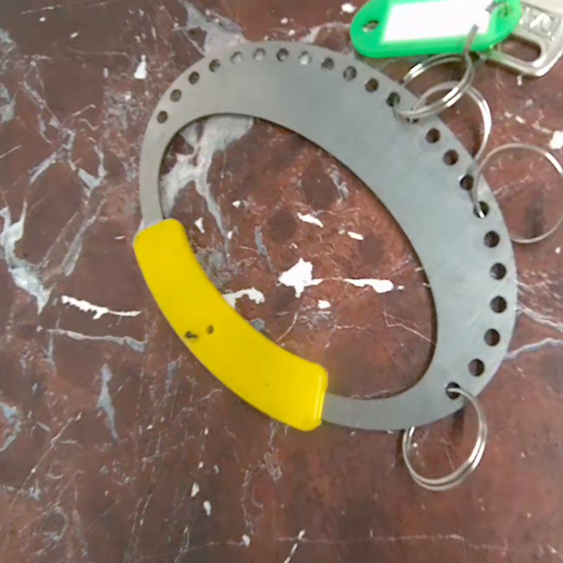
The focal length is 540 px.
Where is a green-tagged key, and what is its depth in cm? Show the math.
Pixel: (421, 21)
Endpoints: (351, 26), (521, 12)
Size in the image = √((521 - 351)² + (26 - 12)²) = 171 px
Physical size ≈ 4.9 cm
Distance from the camera = focal length · physical size / size in the image = 540 · 4.9 / 171 = 15.5 cm
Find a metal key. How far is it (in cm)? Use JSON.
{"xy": [544, 30], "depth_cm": 14.9}
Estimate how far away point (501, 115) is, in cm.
15.0
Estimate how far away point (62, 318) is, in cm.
18.2
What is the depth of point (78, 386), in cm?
17.6
